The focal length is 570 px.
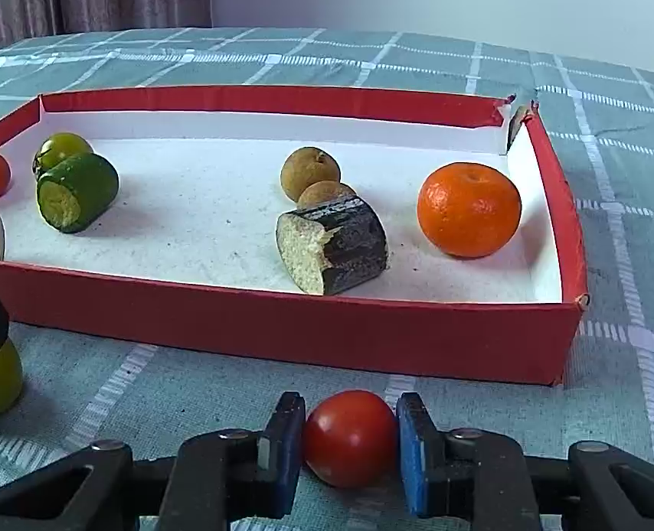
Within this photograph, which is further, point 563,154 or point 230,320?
point 563,154

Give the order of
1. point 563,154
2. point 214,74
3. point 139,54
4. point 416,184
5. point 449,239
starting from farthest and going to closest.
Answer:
point 139,54 → point 214,74 → point 563,154 → point 416,184 → point 449,239

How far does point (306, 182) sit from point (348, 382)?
0.373 feet

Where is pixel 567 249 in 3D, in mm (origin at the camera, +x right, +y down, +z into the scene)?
(90, -6, 201)

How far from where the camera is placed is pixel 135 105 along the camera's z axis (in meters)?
0.35

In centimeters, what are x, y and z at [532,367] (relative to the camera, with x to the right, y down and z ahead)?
(6.7, 3.4, 17.7)

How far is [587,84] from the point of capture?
0.48 m

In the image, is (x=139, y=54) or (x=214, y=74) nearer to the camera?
(x=214, y=74)

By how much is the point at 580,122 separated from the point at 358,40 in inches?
11.48

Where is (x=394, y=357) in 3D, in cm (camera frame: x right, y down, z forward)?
(2.2, 3.0, 18.3)

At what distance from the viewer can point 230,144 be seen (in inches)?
13.48

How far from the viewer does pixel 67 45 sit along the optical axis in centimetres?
66.6

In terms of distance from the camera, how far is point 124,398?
0.594 ft

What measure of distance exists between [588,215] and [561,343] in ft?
0.44

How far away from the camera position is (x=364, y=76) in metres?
0.47

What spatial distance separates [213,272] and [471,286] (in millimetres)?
107

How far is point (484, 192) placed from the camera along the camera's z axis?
23.3cm

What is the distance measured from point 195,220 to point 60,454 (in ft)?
0.46

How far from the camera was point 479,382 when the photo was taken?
0.609 ft

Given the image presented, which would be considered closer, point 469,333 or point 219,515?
point 219,515

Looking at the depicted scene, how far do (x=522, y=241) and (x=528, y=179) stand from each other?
0.148ft

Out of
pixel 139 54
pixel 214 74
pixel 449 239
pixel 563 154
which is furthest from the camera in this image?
pixel 139 54

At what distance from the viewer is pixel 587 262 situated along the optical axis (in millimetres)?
243
